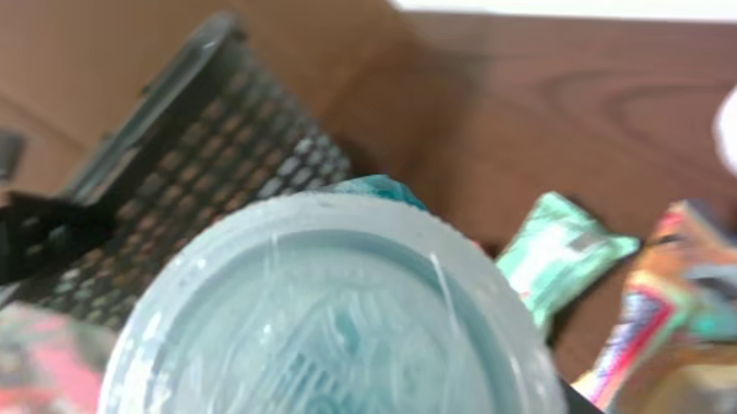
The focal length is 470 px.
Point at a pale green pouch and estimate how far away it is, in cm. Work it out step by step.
Pixel: (564, 250)
Edge pixels: (527, 219), (588, 284)
Size in pixels = √((588 - 527)² + (284 - 219)²) = 89 px
True size ≈ 6.8 cm
Distance = focal length × true size / size in pixels = 470 × 6.8 / 89 = 35.9 cm
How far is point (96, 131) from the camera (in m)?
0.857
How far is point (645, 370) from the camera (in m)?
0.223
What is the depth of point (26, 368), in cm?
100.8
